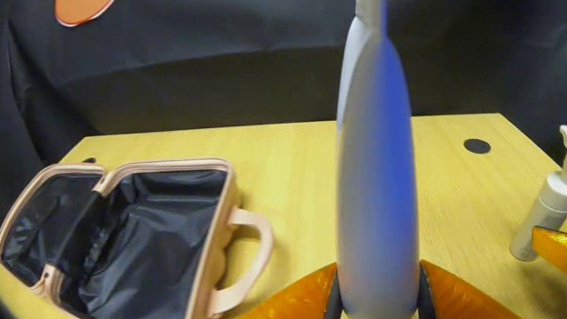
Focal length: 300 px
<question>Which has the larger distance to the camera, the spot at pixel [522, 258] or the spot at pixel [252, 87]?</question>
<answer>The spot at pixel [252, 87]</answer>
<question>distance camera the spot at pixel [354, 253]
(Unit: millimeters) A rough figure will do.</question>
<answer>Approximately 97 mm</answer>
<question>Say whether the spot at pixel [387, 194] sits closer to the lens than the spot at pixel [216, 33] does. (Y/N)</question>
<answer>Y</answer>
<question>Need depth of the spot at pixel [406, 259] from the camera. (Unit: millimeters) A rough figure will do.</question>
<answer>Approximately 93 mm</answer>
